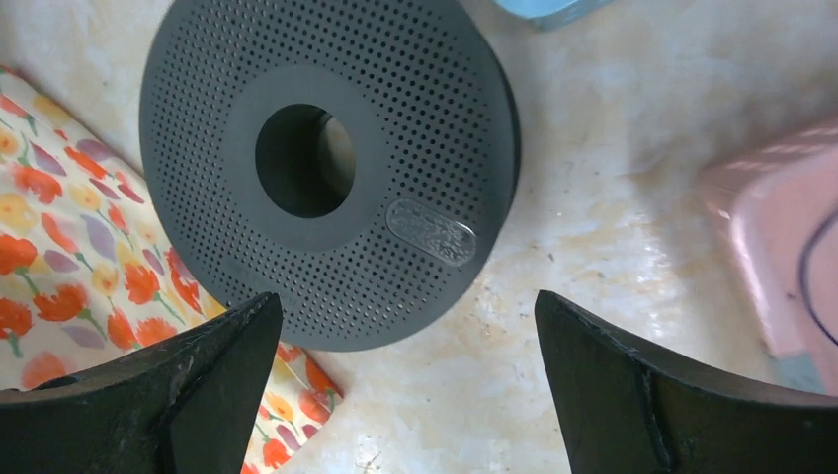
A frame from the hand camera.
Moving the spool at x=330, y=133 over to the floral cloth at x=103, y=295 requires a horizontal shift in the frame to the left.
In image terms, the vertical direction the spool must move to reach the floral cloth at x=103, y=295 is down.
